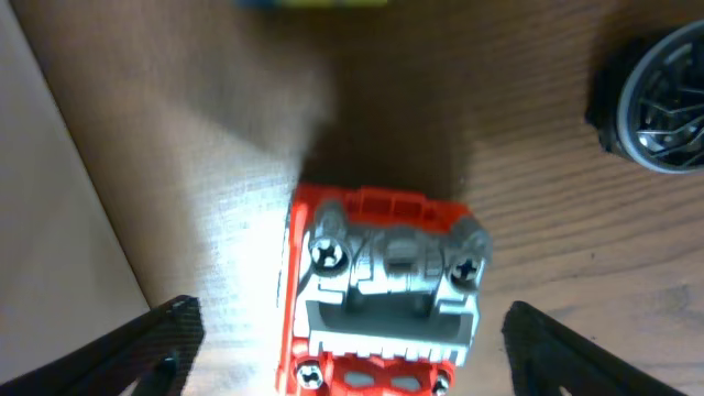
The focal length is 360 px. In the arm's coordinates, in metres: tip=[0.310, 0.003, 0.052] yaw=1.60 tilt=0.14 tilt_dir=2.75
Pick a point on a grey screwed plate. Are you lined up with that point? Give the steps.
Grey screwed plate: pixel (378, 274)
Going straight down, the gripper lands at: (347, 314)
Error right in the picture ≈ 0.009 m
Error up in the picture ≈ 0.012 m
Picture right, in the arm's axes = (cos(yaw), sin(yaw)) = (cos(1.60), sin(1.60)) = (-0.029, 1.000)
Picture up, in the arm's axes = (-sin(yaw), cos(yaw)) = (-1.000, -0.029)
Move = error right · picture right + error up · picture up = 0.009 · (-0.029, 1.000) + 0.012 · (-1.000, -0.029) = (-0.012, 0.009) m
Target = tip + move = (0.310, 0.003) + (-0.012, 0.009) = (0.298, 0.012) m
Distance to move = √((-0.012)² + 0.009²) = 0.015 m
Lined up (within 0.02 m)? 0.015 < 0.02, so yes
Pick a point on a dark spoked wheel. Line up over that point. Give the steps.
Dark spoked wheel: pixel (660, 99)
Going straight down, the gripper lands at: (347, 314)
Error right in the picture ≈ 0.109 m
Error up in the picture ≈ 0.058 m
Picture right, in the arm's axes = (cos(yaw), sin(yaw)) = (cos(1.60), sin(1.60)) = (-0.029, 1.000)
Picture up, in the arm's axes = (-sin(yaw), cos(yaw)) = (-1.000, -0.029)
Move = error right · picture right + error up · picture up = 0.109 · (-0.029, 1.000) + 0.058 · (-1.000, -0.029) = (-0.061, 0.107) m
Target = tip + move = (0.310, 0.003) + (-0.061, 0.107) = (0.249, 0.110) m
Distance to move = √((-0.061)² + 0.107²) = 0.123 m
Lined up already (within 0.02 m)? 0.123 ≥ 0.02, so no
